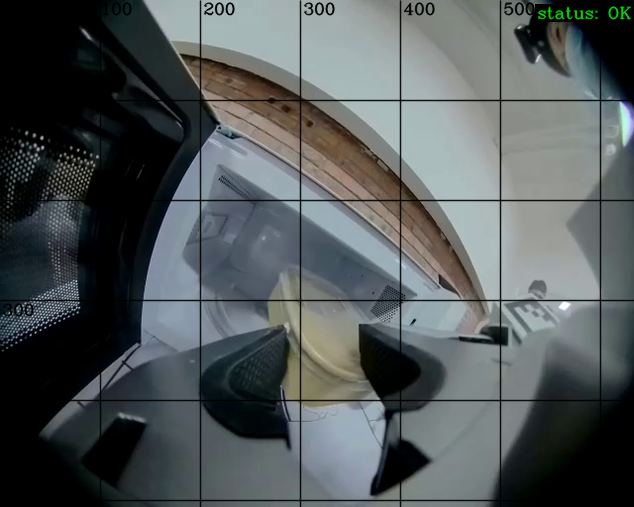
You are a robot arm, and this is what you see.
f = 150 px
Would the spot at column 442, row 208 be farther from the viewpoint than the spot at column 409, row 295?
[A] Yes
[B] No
[A] Yes
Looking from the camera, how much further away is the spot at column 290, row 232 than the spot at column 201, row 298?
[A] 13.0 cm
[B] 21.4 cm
[B] 21.4 cm
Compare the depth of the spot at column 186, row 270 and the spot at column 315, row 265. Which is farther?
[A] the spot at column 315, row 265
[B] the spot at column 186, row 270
[A] the spot at column 315, row 265
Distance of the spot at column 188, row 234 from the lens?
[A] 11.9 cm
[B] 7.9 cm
[A] 11.9 cm
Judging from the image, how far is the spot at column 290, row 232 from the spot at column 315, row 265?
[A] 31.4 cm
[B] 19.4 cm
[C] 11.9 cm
[C] 11.9 cm
